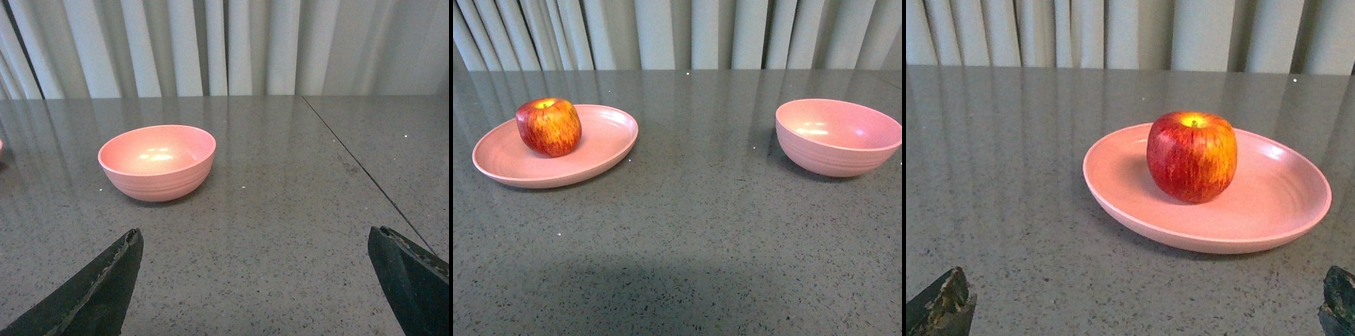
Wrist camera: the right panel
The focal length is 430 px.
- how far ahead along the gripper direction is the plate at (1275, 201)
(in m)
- Roughly 0.212 metres.
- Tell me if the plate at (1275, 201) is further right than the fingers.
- yes
